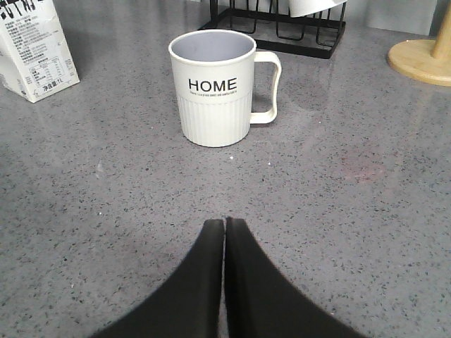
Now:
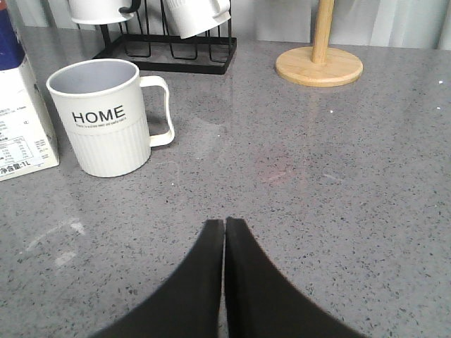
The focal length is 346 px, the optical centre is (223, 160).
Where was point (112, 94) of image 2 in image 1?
[229, 65]
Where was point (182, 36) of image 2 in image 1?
[292, 15]
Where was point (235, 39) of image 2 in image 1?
[344, 23]
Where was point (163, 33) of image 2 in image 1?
[268, 11]
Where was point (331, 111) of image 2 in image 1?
[450, 114]
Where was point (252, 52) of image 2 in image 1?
[362, 39]
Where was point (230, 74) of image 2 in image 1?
[336, 59]
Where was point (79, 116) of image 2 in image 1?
[195, 83]
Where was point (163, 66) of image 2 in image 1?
[265, 44]
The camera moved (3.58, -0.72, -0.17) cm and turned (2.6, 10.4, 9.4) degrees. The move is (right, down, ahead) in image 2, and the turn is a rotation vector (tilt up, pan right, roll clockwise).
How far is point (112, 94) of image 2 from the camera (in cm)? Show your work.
In image 1: (229, 65)
Lens distortion: small
Corrected for the turn = (229, 65) rotated by (-2.6, -10.4, -9.4) degrees = (152, 86)
Parallax in x = 152 - 112 = 40 px
Pixels from centre = 152 - 223 = -71 px
Depth = (focal length * move right - pixels from centre * move ahead) / parallax = (346 * 3.58 - (-71) * (-0.17)) / 40 = (1238.68 - 12.07) / 40 = 1226.61 / 40 = 30.7 cm
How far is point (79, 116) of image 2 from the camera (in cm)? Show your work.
In image 1: (195, 83)
Lens distortion: small
Corrected for the turn = (195, 83) rotated by (-2.6, -10.4, -9.4) degrees = (119, 108)
Parallax in x = 119 - 79 = 40 px
Pixels from centre = 119 - 223 = -104 px
Depth = (focal length * move right - pixels from centre * move ahead) / parallax = (346 * 3.58 - (-104) * (-0.17)) / 40 = (1238.68 - 17.68) / 40 = 1221 / 40 = 30.5 cm
